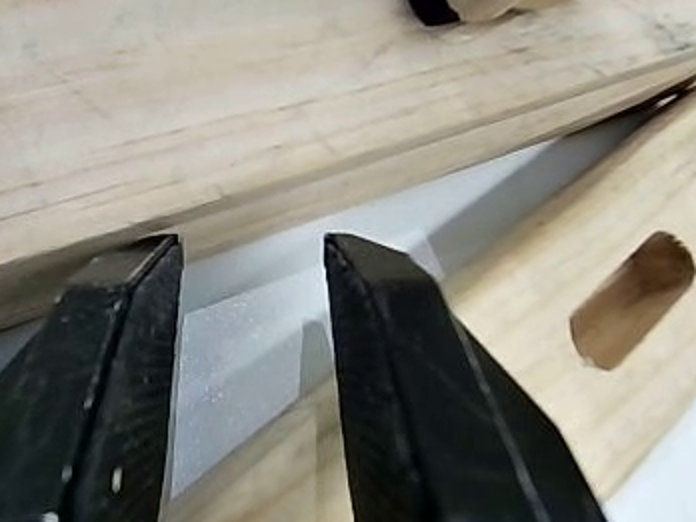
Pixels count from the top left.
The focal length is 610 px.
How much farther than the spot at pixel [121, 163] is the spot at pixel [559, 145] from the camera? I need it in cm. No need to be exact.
approx. 6 cm
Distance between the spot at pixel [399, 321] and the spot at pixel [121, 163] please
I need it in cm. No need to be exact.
approx. 4 cm
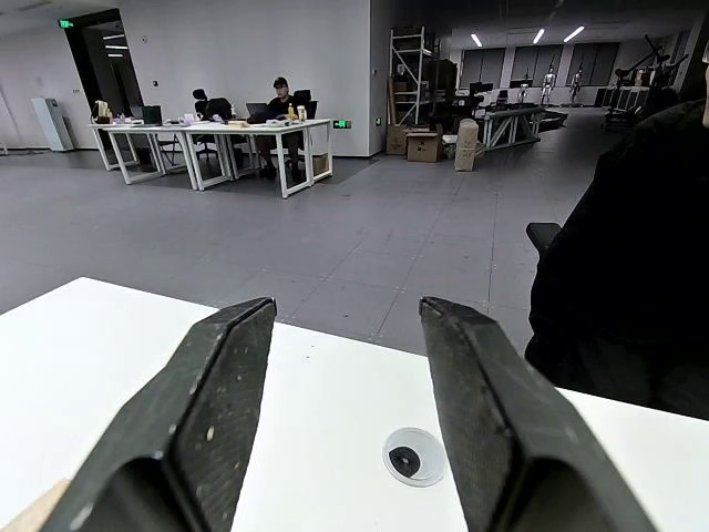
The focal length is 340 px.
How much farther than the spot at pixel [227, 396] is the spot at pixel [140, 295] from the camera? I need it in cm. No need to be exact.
approx. 53 cm
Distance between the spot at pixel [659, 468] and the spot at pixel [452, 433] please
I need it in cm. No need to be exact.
approx. 36 cm
